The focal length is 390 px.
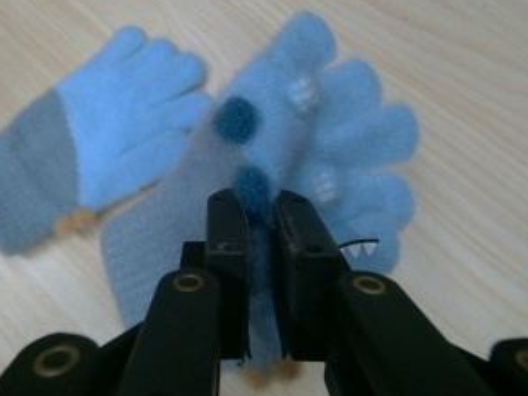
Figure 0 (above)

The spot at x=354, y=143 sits 10.8 cm from the camera.
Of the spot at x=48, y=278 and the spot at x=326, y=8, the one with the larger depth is the spot at x=326, y=8.
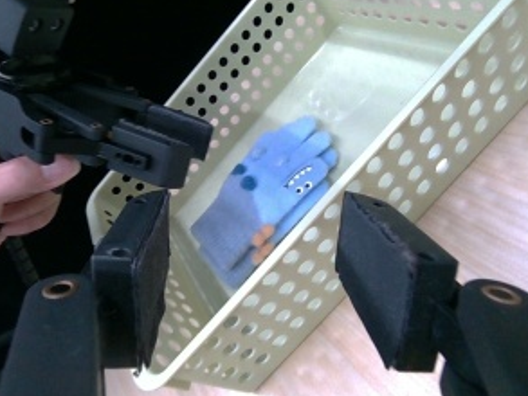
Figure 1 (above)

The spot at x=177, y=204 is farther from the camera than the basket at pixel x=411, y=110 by 20.4 cm.
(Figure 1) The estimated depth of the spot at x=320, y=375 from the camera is 23.4 cm.
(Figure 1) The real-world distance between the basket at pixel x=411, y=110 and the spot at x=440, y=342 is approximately 13.1 cm.
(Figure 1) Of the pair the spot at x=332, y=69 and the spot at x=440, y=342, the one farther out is the spot at x=332, y=69.
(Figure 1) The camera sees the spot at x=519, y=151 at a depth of 23.3 cm.
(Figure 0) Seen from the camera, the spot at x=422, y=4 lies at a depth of 23.7 cm.
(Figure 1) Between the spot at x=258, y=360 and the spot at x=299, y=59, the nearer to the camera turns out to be the spot at x=258, y=360.
